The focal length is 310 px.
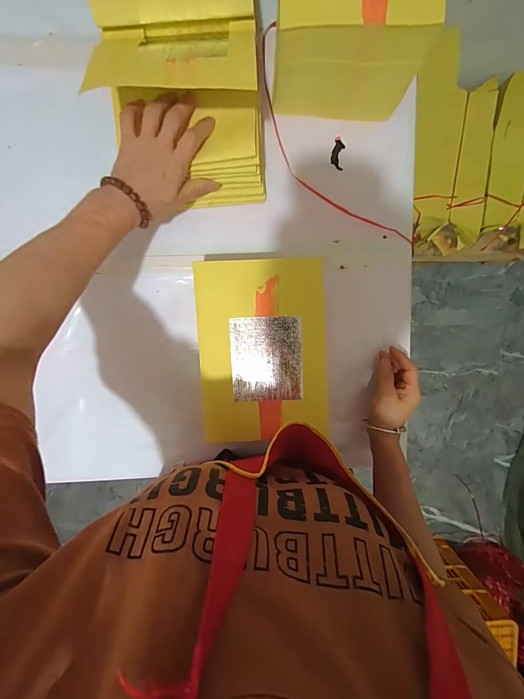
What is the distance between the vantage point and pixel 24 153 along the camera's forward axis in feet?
1.721

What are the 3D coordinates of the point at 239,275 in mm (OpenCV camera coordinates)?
(-28, -90, 377)

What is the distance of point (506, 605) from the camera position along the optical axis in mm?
1386

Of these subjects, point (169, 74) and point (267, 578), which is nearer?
point (267, 578)

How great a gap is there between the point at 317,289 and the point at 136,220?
21.9cm

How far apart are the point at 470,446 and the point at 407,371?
1.401 meters

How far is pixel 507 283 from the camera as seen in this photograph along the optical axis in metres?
1.370

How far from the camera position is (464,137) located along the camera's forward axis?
1030 mm

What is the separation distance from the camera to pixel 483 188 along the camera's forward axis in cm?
104.9

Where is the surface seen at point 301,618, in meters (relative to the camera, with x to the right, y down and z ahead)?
(0.022, 0.148, 0.170)

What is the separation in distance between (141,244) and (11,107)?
0.343 meters

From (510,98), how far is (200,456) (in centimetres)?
145.9

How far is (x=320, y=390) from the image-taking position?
389 millimetres

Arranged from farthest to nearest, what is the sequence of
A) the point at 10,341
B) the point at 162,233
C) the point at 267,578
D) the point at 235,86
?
the point at 162,233, the point at 235,86, the point at 10,341, the point at 267,578

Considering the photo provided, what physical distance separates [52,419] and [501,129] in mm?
1510

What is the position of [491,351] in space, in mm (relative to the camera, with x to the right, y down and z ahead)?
(1034, 8, 1395)

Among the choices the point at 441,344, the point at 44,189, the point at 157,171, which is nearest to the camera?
the point at 157,171

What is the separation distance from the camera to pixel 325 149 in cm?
42.4

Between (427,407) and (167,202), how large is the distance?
1.470 metres

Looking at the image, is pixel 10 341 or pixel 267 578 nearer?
pixel 267 578

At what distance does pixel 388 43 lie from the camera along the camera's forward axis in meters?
0.314

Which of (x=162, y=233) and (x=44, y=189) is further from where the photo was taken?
(x=44, y=189)

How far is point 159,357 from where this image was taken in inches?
18.07
